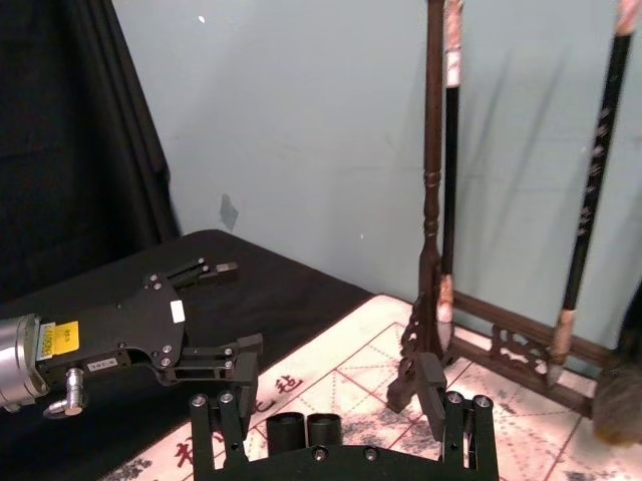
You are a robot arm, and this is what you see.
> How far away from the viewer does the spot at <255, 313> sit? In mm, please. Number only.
518
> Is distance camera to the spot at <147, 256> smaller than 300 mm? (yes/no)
No
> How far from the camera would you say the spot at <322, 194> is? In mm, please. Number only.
550
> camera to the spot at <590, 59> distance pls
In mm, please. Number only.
285
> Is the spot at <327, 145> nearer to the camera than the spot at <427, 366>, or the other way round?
spot at <427, 366>
